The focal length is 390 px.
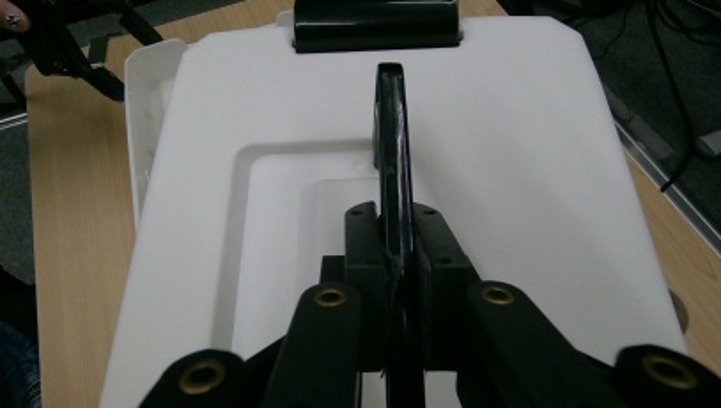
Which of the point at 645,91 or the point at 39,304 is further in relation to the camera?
the point at 645,91

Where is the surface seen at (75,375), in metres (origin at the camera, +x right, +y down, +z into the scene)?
(-0.243, 0.146, 0.323)

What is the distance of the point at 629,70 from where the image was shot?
1250 mm

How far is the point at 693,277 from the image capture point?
0.347 metres

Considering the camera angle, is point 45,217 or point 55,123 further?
point 55,123

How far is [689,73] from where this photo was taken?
122.7cm

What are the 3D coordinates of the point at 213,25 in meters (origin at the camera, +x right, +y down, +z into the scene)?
(-0.194, -0.234, 0.503)

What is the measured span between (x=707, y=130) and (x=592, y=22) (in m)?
0.515

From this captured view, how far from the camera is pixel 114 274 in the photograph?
361 mm

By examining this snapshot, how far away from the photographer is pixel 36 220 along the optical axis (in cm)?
38.8

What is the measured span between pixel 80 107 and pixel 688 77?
1.595 meters

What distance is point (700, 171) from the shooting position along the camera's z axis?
1064 millimetres

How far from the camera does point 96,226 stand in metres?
0.383

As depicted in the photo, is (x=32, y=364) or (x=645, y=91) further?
(x=645, y=91)

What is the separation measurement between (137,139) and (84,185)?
8.39 inches

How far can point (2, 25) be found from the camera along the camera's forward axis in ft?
0.936

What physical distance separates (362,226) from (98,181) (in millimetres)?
421
